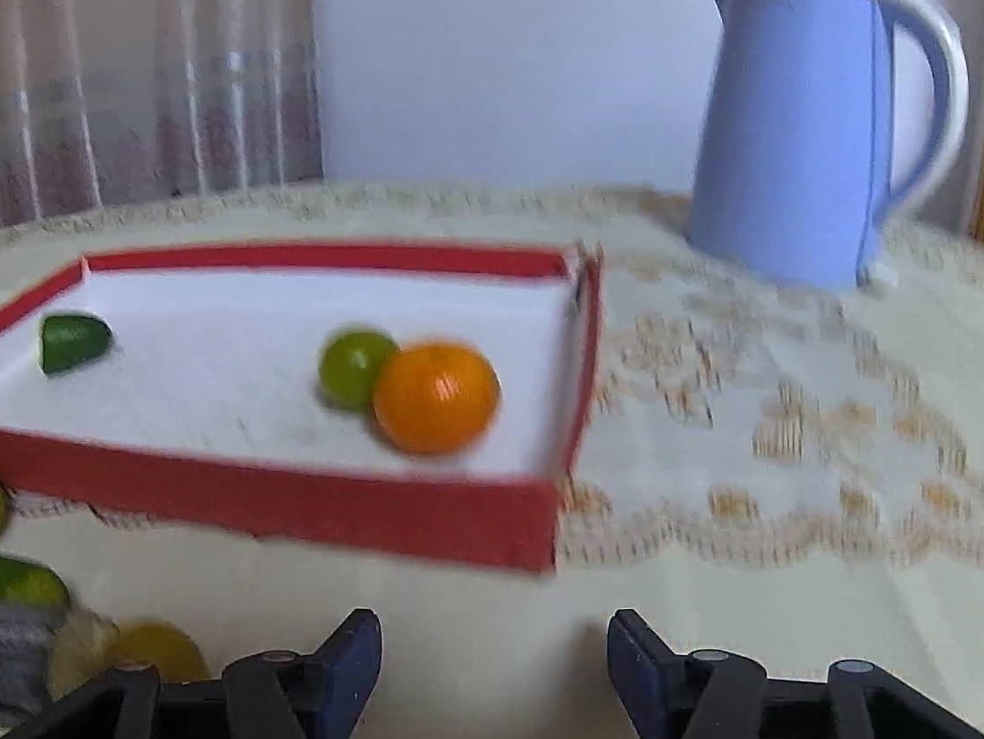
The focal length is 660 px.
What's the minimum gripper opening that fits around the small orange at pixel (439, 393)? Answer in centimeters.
It's about 4.3 centimeters across.
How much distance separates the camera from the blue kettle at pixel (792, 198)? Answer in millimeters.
Depth: 390 millimeters.
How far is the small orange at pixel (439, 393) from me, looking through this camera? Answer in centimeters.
Approximately 21.5 centimeters.
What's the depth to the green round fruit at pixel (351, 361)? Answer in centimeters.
It's about 23.8 centimeters away.
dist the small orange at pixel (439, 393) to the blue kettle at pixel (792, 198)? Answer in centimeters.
32.1 centimeters
